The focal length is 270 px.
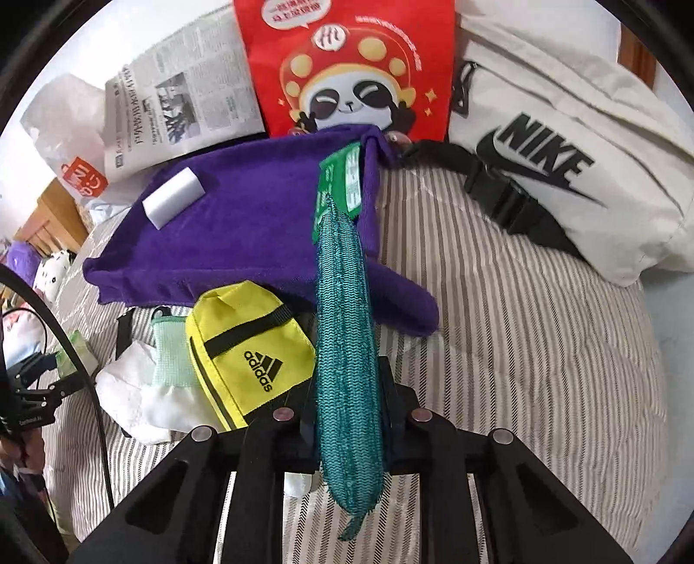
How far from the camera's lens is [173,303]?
0.202 metres

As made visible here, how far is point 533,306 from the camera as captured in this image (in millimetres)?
175

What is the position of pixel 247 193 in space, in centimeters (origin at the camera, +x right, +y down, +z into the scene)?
(-12.0, -11.7, 27.4)

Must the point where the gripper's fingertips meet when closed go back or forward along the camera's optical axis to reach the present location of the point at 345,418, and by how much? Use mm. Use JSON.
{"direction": "back", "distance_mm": 61}

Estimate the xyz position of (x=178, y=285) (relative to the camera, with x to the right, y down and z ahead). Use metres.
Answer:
(-0.142, -0.008, 0.184)

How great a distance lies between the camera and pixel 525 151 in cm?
17.9

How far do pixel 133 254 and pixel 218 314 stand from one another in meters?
0.238

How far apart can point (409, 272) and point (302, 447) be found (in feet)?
0.522

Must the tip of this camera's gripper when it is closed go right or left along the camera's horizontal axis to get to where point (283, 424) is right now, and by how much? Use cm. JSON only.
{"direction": "left", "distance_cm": 2.2}

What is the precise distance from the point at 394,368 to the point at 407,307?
4.0 centimetres

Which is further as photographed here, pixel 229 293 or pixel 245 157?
pixel 245 157

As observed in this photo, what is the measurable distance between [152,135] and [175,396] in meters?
0.377

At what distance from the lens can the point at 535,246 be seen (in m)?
0.206

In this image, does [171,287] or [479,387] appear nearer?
[479,387]

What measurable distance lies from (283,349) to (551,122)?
10.99 inches

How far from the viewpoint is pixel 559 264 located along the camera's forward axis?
192mm

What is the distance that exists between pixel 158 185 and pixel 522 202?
0.456 meters

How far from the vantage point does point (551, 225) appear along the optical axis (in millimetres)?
191

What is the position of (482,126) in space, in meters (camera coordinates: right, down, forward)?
(0.130, -0.169, 0.203)

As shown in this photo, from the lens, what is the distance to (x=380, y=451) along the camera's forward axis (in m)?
0.068

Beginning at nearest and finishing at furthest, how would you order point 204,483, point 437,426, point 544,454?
1. point 204,483
2. point 437,426
3. point 544,454

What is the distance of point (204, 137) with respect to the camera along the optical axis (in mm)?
279

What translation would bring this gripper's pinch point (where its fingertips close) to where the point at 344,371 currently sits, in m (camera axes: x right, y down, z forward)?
(-0.003, -0.015, -0.055)

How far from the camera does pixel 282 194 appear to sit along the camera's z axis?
0.867 ft

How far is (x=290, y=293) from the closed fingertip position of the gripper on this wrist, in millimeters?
72

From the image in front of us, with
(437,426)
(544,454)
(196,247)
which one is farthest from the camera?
(196,247)

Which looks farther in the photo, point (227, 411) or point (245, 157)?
point (245, 157)
